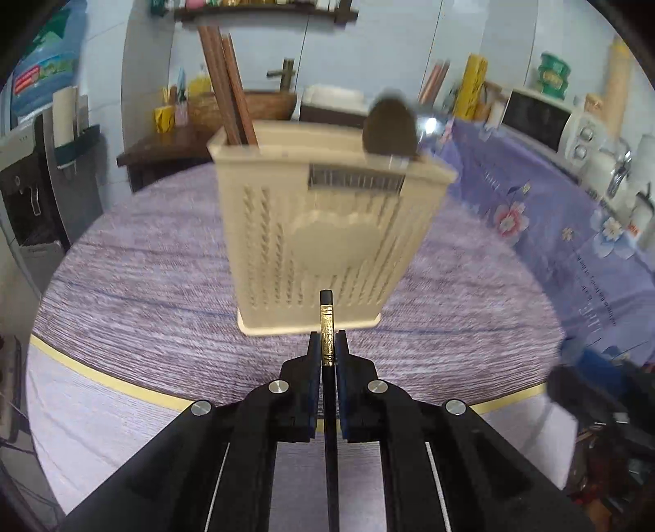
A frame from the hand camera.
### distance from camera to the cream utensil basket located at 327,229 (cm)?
Approximately 14.1 centimetres.

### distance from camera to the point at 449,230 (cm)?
Approximately 40.1 centimetres.

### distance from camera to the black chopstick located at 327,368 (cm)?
Approximately 10.8 centimetres.

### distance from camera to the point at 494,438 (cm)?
Approximately 4.7 centimetres.

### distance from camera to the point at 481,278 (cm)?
Approximately 31.7 centimetres.

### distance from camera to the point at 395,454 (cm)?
Approximately 4.9 centimetres.

